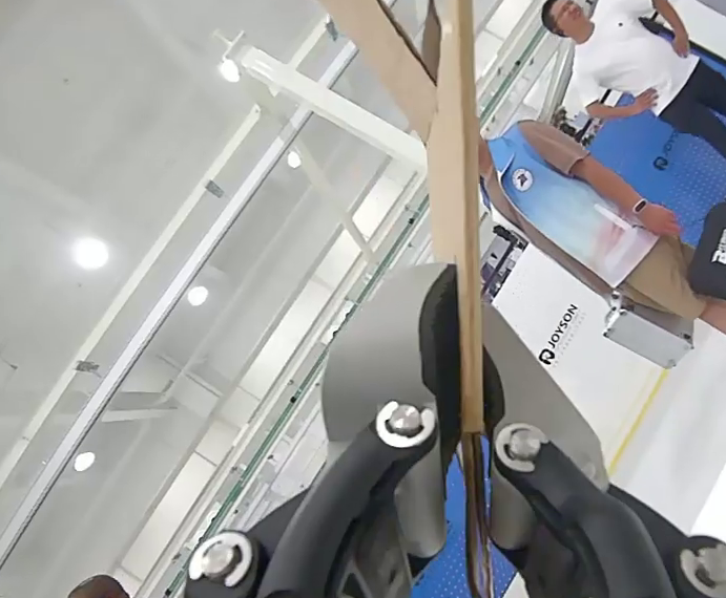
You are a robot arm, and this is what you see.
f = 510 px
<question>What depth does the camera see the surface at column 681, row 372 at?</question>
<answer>2.28 m.</answer>
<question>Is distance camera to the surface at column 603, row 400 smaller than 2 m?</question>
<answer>No.</answer>
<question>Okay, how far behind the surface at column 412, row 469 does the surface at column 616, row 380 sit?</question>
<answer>2.50 m.</answer>
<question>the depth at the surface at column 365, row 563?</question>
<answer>0.08 m.</answer>
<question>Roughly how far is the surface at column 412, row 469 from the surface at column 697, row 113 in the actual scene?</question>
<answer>2.98 m.</answer>
